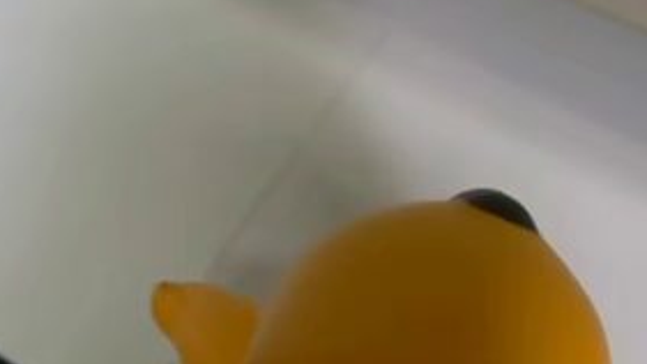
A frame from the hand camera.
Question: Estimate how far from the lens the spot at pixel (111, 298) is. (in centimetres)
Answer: 20.6

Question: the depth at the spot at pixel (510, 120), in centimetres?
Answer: 23.8

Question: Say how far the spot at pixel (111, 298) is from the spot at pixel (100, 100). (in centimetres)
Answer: 6.8

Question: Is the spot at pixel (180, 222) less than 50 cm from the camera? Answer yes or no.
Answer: Yes

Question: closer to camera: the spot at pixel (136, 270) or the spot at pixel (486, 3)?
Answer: spot at pixel (136, 270)

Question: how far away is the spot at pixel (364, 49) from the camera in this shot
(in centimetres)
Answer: 25.4

